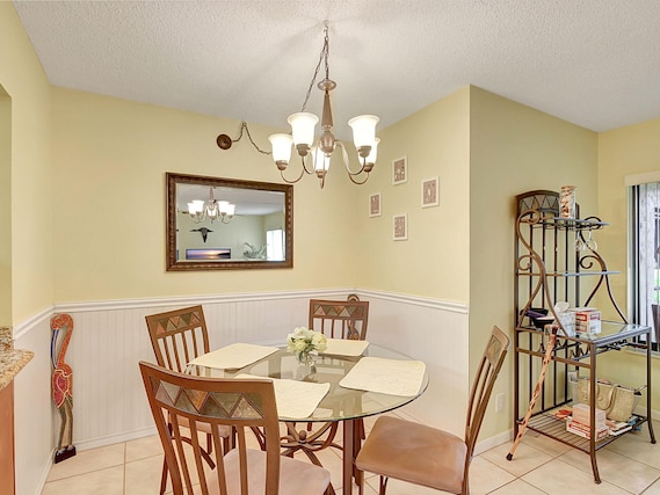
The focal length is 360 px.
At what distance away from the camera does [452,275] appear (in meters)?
2.57

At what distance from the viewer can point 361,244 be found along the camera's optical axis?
3.54m

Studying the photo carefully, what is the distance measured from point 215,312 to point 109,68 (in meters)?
1.82

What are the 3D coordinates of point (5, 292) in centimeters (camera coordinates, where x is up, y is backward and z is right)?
(-20, -152, -144)

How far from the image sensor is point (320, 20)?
5.74ft

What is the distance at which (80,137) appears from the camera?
7.86ft

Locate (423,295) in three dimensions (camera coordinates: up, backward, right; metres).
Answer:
(-0.37, -2.81, 0.72)

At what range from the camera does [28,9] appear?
1.62m

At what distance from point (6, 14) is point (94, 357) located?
2.01 metres

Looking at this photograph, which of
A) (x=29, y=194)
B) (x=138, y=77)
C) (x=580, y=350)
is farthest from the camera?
(x=580, y=350)

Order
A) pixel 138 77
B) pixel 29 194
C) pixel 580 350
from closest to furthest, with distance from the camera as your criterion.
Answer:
pixel 29 194 → pixel 138 77 → pixel 580 350

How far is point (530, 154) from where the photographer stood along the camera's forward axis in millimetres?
2799

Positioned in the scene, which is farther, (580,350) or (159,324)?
(580,350)

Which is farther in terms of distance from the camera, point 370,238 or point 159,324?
point 370,238

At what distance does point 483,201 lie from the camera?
251cm

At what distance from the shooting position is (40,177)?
2.02 metres

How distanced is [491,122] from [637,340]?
228 cm

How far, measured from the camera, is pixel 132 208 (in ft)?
8.43

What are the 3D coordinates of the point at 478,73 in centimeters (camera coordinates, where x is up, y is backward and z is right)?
(110, -230, 93)

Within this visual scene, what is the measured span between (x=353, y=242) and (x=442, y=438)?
2.15 meters

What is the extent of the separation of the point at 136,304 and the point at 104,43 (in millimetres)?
1675

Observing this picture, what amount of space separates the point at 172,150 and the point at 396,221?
190 cm
